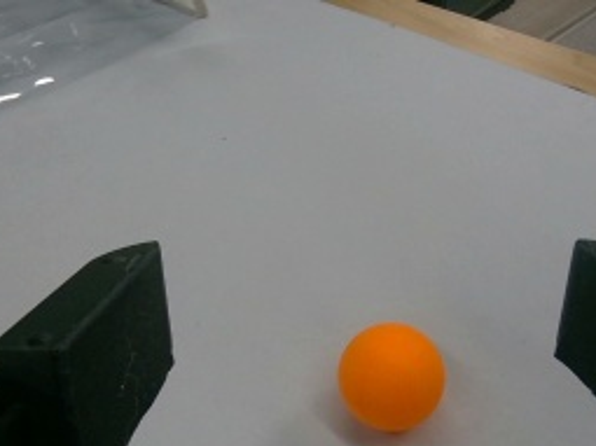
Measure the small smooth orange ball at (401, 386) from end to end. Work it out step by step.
Physical span ≈ 3.7 cm
Edge pixels: (354, 339), (428, 414)
Span in pixels = sqrt((428 - 354)^2 + (414 - 339)^2) = 105 px
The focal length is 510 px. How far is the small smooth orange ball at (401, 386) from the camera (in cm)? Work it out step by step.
Depth = focal length * physical span / span in pixels = 510 * 3.7 / 105 = 18.0 cm
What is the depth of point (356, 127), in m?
0.334
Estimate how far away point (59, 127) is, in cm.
34.7
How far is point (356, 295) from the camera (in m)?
0.243
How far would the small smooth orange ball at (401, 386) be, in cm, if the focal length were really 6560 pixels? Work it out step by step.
Depth = focal length * physical span / span in pixels = 6560 * 3.7 / 105 = 231.2 cm
